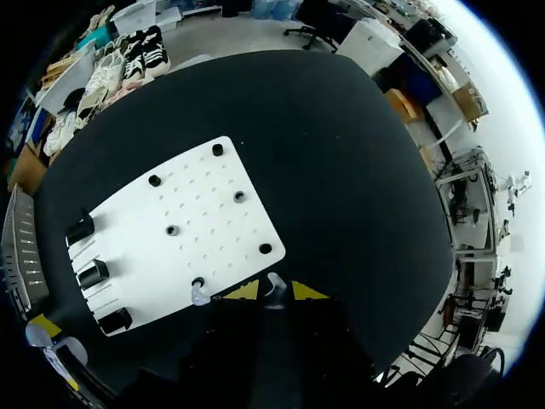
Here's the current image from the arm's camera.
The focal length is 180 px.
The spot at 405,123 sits 138.9 cm from the camera.
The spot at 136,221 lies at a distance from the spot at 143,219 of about 1.0 cm.
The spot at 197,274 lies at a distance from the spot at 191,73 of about 30.6 cm.
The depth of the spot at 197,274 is 16.9 cm.
